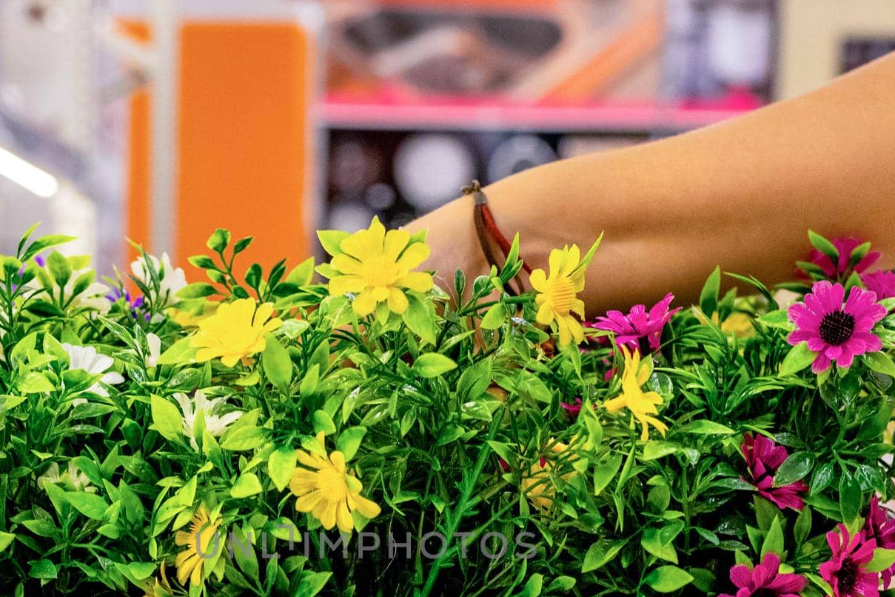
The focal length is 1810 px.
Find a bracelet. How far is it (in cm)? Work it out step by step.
Position in the image: (491, 233)
Edges: (469, 183), (517, 294)
Apparent size = √((517 - 469)² + (294 - 183)²) = 121 px
Actual size ≈ 5.5 cm
Distance from the camera = focal length · actual size / apparent size = 1810 · 5.5 / 121 = 82.3 cm
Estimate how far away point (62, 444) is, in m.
0.757
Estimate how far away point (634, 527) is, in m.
0.753
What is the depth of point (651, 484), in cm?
74.5
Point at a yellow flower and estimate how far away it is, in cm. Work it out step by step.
Position in the image: (379, 268)
Edges: (325, 272), (428, 255)
Apparent size = √((428 - 325)² + (272 - 255)²) = 104 px
Actual size ≈ 4.2 cm
Distance from the camera = focal length · actual size / apparent size = 1810 · 4.2 / 104 = 73.1 cm
